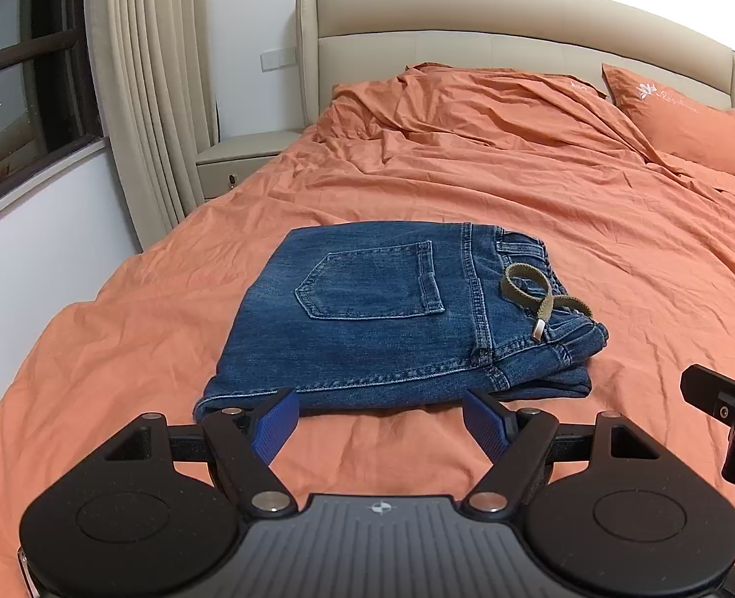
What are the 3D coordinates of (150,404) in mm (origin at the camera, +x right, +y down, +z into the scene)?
(-188, 90, 268)

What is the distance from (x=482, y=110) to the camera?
87.4cm

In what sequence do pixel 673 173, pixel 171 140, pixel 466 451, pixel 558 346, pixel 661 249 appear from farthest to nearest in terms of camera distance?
pixel 171 140 > pixel 673 173 > pixel 661 249 > pixel 558 346 > pixel 466 451

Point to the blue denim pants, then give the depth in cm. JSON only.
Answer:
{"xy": [389, 317], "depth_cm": 30.5}

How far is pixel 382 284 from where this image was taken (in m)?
0.356

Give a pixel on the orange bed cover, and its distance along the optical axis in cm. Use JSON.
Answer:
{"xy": [552, 213], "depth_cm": 53.0}

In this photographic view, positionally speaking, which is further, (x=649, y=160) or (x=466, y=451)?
(x=649, y=160)

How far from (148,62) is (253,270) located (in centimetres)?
106.5

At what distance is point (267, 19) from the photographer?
46.83 inches

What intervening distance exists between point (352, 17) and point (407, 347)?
1.349m

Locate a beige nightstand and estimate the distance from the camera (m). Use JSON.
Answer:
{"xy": [240, 158], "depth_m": 1.247}

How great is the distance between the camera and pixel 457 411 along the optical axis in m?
0.259

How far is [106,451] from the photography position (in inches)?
2.61

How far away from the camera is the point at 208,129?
140.5 centimetres

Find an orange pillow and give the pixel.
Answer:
[676,119]

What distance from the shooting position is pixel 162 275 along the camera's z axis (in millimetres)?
419

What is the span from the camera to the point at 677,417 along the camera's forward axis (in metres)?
0.223

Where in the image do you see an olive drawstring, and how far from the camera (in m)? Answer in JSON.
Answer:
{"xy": [532, 292], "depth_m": 0.309}

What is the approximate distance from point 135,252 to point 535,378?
4.584 feet

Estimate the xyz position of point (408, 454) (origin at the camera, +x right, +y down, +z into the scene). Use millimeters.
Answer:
(28, 105, 233)

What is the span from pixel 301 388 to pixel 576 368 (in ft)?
0.754

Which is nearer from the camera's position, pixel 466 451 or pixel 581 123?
pixel 466 451

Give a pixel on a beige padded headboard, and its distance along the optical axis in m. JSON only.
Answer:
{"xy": [503, 29], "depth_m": 0.995}
